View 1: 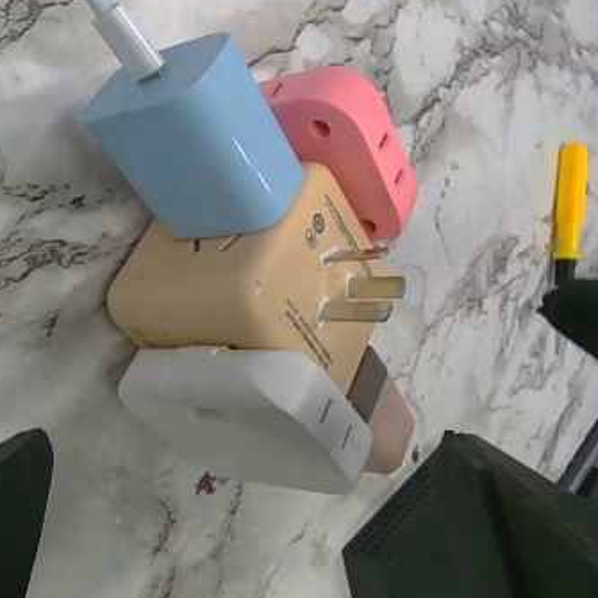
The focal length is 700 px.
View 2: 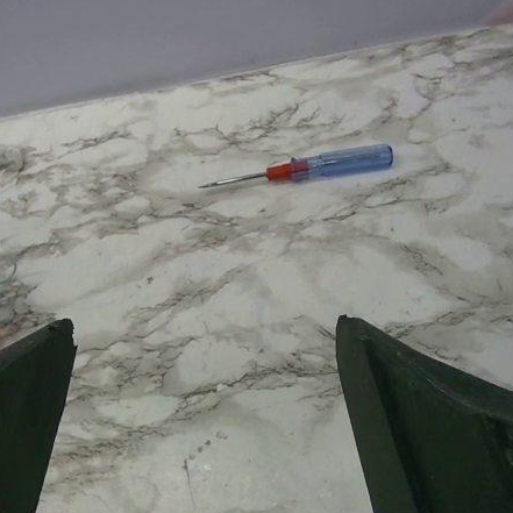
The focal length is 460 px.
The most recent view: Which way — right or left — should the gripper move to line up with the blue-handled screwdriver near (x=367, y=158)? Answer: right
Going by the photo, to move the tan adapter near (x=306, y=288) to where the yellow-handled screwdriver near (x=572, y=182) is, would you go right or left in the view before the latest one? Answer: right
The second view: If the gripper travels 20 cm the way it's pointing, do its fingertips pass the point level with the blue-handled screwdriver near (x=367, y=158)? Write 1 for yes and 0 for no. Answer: 0
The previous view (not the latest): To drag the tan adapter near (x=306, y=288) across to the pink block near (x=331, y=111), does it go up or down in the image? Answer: up
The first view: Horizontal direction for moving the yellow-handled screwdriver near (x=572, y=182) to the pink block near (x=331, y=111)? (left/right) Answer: left
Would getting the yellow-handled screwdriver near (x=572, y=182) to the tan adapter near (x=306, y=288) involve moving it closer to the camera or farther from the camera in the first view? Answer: closer
